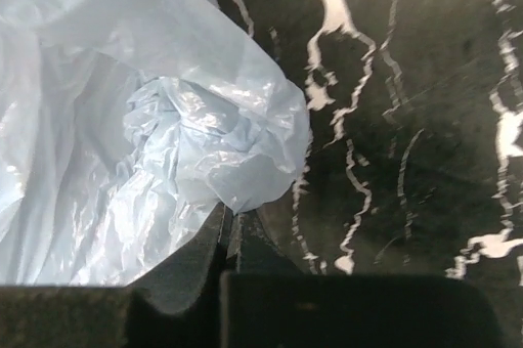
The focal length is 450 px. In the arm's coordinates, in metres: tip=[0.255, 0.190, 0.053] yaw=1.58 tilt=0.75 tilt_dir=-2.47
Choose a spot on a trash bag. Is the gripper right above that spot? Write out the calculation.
Trash bag: at (72, 106)
Where the gripper would land: (284, 176)
Error right in the image ≈ -0.082 m
Error up in the image ≈ 0.028 m
Image right, in the arm's axes = (cos(yaw), sin(yaw)) = (cos(1.58), sin(1.58)) = (-0.009, 1.000)
Image up, in the arm's axes = (-sin(yaw), cos(yaw)) = (-1.000, -0.009)
Move = error right * image right + error up * image up = -0.082 * (-0.009, 1.000) + 0.028 * (-1.000, -0.009) = (-0.027, -0.082) m
Goal = tip + move = (0.255, 0.190) + (-0.027, -0.082) = (0.228, 0.108) m
Length of the move = sqrt((-0.027)^2 + (-0.082)^2) = 0.086 m
Lined up (within 0.02 m)? 0.086 >= 0.02, so no
